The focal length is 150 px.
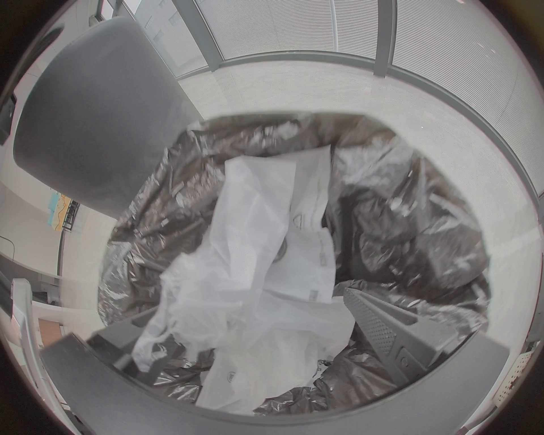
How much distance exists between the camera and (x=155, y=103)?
141 mm

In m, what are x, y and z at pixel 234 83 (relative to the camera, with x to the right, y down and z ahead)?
(-0.236, -0.853, 0.721)

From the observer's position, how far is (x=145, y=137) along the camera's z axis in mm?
150

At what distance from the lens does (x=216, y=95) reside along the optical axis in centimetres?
71.0

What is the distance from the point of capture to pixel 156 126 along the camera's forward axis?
0.522ft

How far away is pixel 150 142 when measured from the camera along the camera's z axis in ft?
0.53

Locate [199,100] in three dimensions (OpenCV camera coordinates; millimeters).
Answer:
(-486, -790, 762)

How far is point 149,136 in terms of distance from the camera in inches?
6.10

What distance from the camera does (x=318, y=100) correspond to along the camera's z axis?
0.46 meters

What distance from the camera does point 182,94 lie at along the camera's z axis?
0.612 feet

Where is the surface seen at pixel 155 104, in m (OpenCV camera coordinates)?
(-0.167, -0.162, 0.142)

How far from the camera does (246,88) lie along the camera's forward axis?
2.098ft
